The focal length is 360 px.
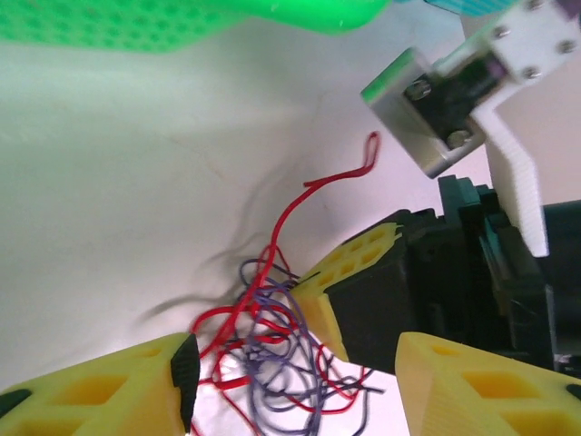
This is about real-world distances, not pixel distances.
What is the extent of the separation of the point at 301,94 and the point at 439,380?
0.653ft

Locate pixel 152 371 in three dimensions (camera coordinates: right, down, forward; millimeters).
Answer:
(-28, 31, 70)

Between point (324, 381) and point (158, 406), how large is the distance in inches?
5.83

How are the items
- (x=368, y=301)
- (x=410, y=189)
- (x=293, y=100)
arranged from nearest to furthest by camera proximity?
(x=368, y=301) < (x=293, y=100) < (x=410, y=189)

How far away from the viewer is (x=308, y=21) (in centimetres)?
8.8

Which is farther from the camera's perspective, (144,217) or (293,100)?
(293,100)

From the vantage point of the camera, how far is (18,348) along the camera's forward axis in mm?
112

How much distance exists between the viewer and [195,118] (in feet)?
0.560

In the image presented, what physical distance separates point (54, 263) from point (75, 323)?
0.072 feet

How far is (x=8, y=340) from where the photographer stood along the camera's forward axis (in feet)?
0.362

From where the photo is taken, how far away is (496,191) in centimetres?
14.2

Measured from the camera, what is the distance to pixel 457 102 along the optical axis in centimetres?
10.9

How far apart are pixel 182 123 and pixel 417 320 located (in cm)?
13.2

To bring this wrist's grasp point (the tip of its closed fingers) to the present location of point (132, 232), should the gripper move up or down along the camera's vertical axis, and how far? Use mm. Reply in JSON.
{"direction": "up", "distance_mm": 29}

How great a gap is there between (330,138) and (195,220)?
4.85 inches

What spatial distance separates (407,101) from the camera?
11.3cm

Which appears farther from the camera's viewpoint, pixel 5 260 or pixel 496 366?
pixel 5 260

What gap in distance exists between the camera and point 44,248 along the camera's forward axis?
12.0 cm

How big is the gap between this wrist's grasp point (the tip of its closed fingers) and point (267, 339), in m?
0.089

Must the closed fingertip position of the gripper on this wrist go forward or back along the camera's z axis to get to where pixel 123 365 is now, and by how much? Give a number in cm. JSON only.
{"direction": "back", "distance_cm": 2.0}

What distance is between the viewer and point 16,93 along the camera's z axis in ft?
0.397

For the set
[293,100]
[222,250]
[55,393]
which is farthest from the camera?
[293,100]

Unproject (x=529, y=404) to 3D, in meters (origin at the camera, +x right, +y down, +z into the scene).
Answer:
(0.040, 0.031, 0.059)

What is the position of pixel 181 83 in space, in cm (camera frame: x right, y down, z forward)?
(-5.2, -6.3, 16.8)

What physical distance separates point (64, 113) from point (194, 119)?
0.055m

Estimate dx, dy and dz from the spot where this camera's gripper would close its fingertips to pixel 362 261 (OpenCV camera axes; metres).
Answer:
(0.029, -0.016, 0.060)

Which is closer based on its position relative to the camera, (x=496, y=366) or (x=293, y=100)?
(x=496, y=366)
